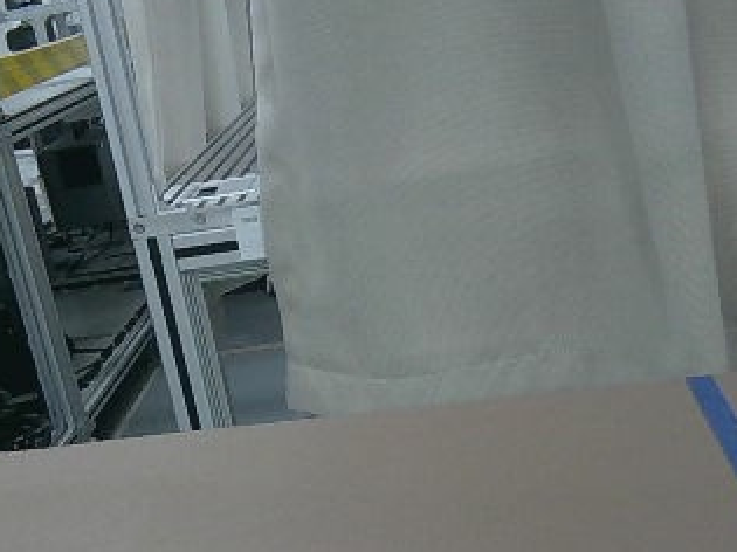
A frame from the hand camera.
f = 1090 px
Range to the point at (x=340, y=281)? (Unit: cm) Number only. 101.4
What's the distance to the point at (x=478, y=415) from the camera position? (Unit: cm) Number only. 42.8
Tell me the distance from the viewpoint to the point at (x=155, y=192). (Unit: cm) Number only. 103.9
